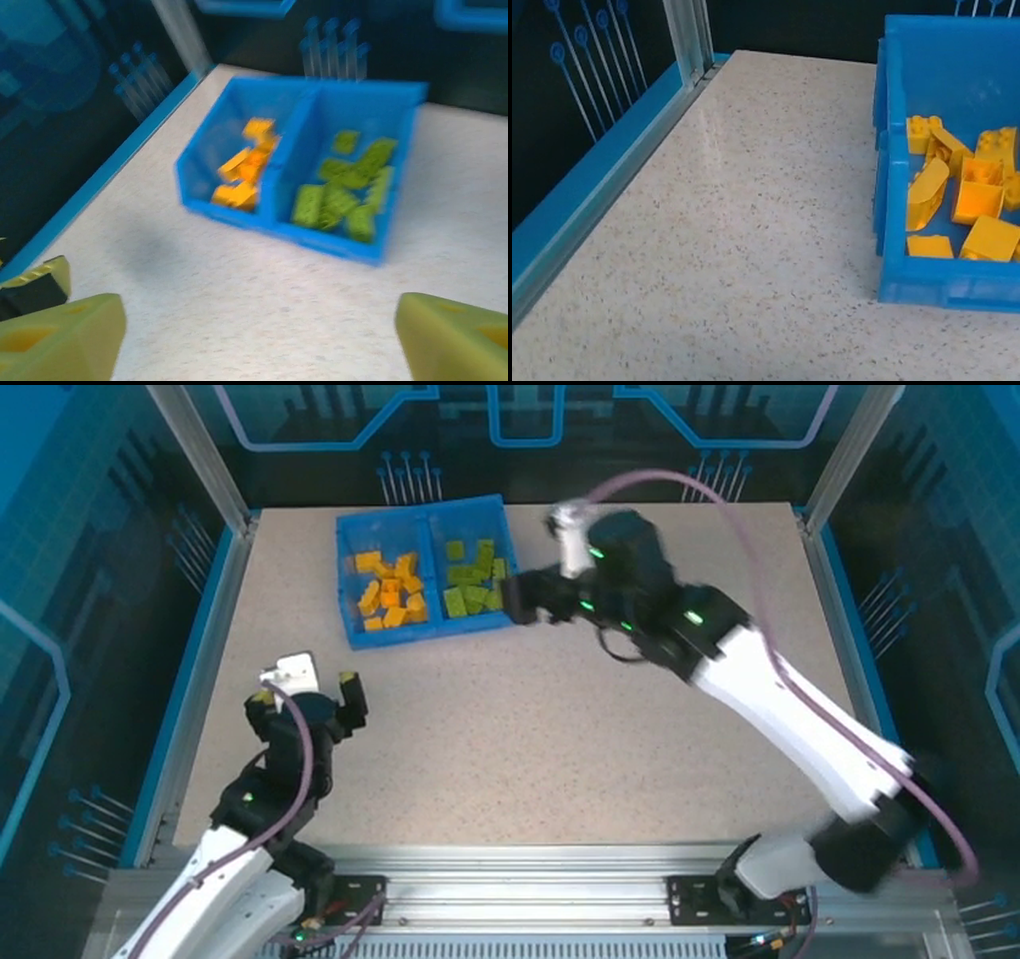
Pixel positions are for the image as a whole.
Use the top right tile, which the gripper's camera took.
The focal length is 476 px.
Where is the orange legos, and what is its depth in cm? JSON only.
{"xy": [981, 201], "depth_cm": 35.5}
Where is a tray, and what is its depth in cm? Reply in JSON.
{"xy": [993, 283], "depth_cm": 28.4}
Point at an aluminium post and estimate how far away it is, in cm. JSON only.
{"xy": [683, 18], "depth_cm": 58.6}
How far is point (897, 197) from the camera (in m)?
0.27
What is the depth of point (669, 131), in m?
0.52
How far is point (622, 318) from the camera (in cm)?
33.9
